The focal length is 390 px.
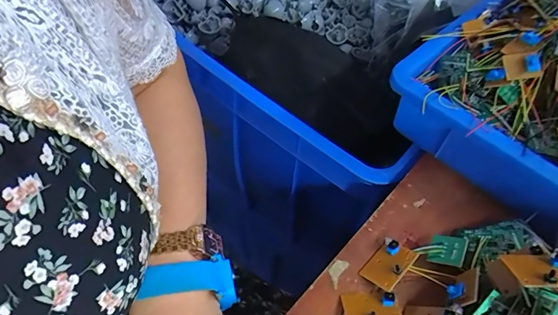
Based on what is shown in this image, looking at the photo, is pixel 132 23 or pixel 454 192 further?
pixel 454 192

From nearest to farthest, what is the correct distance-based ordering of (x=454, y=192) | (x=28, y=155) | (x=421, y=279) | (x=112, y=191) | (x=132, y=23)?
(x=28, y=155) < (x=112, y=191) < (x=132, y=23) < (x=421, y=279) < (x=454, y=192)

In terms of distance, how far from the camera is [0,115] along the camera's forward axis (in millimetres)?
152

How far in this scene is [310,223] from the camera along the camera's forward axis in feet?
1.974

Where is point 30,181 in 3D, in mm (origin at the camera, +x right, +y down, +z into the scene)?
(-100, 10, 159)

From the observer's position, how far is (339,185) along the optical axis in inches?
18.13

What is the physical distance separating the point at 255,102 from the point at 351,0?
16.71 inches

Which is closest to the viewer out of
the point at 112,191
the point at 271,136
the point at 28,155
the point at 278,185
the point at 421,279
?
the point at 28,155

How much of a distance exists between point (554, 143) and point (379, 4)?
15.74 inches

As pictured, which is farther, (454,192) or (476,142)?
(454,192)

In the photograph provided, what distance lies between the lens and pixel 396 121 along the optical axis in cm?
41.5

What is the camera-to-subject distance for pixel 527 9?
0.485 m

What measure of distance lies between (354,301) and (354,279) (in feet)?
0.066

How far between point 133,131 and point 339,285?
0.211 m

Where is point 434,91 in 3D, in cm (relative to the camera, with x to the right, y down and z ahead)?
(14.6, -6.2, 36.7)

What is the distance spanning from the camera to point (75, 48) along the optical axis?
184mm

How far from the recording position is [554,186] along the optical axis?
0.319m

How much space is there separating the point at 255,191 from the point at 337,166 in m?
0.271

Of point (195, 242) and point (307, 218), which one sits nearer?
point (195, 242)

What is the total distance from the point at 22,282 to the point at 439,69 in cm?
39.3

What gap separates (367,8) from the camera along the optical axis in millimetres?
748

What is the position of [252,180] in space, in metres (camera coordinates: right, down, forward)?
(-0.043, 0.038, 0.646)

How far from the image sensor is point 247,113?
0.492m
